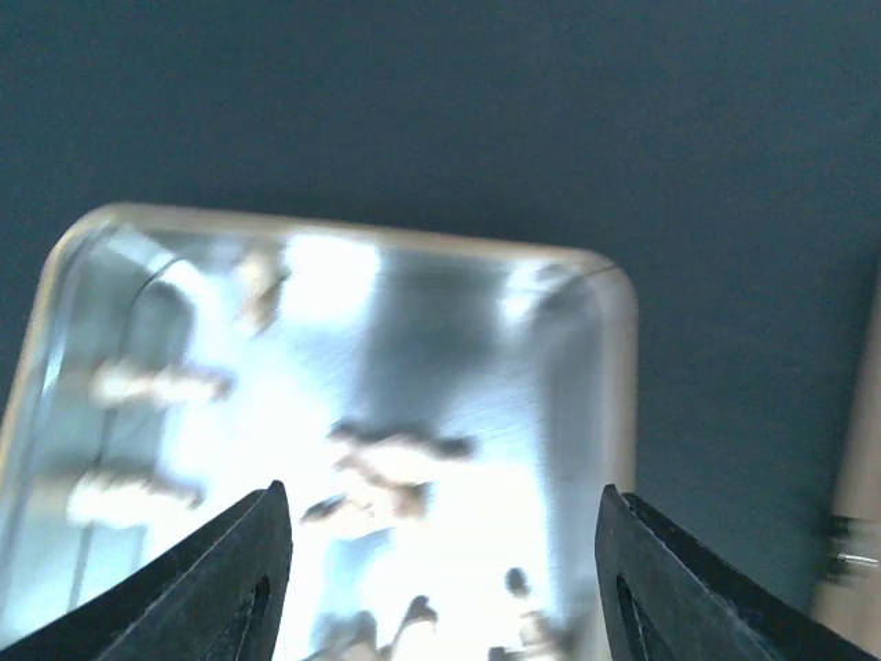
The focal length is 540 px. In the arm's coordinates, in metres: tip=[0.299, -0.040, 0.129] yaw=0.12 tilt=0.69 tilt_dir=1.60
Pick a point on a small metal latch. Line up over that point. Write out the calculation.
Small metal latch: at (851, 536)
Where the gripper would land: (425, 490)
Gap right in the image ≈ 0.162 m
Gap up in the image ≈ -0.017 m
Image right, in the arm's axes = (cos(yaw), sin(yaw)) = (cos(0.12), sin(0.12)) = (0.993, 0.120)
Image up, in the arm's axes = (-sin(yaw), cos(yaw)) = (-0.120, 0.993)
Move = gap right * image right + gap up * image up = 0.162 * (0.993, 0.120) + (-0.017) * (-0.120, 0.993) = (0.163, 0.003) m
Goal = tip + move = (0.299, -0.040) + (0.163, 0.003) = (0.462, -0.037) m
Length of the move = sqrt(0.163^2 + 0.003^2) = 0.163 m
Lined up before the move (within 0.02 m)? 0.163 >= 0.02, so no
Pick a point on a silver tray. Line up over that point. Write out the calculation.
Silver tray: at (490, 343)
Where the gripper would land: (425, 490)
Gap right in the image ≈ 0.026 m
Gap up in the image ≈ 0.058 m
Image right, in the arm's axes = (cos(yaw), sin(yaw)) = (cos(0.12), sin(0.12)) = (0.993, 0.120)
Image up, in the arm's axes = (-sin(yaw), cos(yaw)) = (-0.120, 0.993)
Move = gap right * image right + gap up * image up = 0.026 * (0.993, 0.120) + 0.058 * (-0.120, 0.993) = (0.019, 0.061) m
Goal = tip + move = (0.299, -0.040) + (0.019, 0.061) = (0.318, 0.021) m
Length of the move = sqrt(0.019^2 + 0.061^2) = 0.064 m
Lined up before the move (within 0.02 m)? 0.064 >= 0.02, so no
